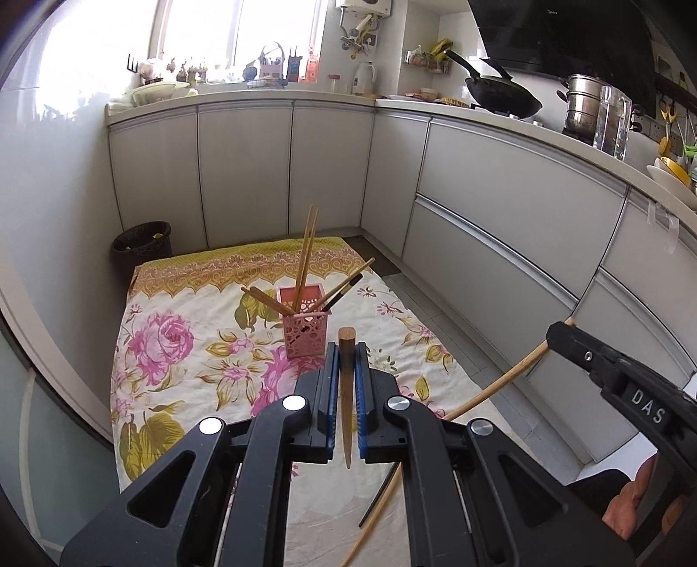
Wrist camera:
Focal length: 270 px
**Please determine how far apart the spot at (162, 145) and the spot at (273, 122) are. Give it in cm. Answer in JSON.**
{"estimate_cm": 47.9}

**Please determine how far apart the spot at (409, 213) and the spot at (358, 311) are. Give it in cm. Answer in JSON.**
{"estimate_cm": 67.5}

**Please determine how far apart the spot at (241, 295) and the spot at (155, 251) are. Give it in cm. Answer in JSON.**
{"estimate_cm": 49.8}

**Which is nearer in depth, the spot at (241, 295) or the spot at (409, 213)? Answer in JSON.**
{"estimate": "spot at (241, 295)"}

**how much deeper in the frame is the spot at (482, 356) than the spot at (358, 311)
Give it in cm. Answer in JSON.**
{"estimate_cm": 33.3}

